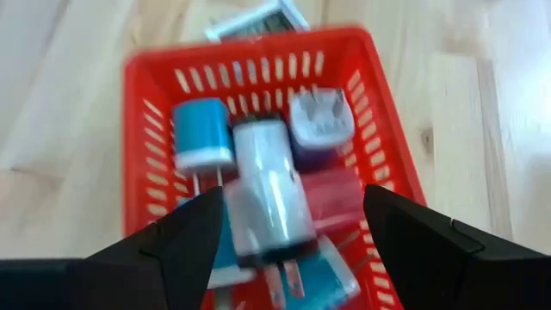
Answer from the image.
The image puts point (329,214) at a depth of 5.2 inches.
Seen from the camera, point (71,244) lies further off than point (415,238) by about 3.2 inches.
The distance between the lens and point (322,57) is 5.5 inches.
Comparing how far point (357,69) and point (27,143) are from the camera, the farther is point (27,143).
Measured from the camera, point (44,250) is 6.1 inches away.
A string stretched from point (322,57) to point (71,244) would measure 6.7 inches.
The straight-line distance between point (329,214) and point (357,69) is 2.8 inches.
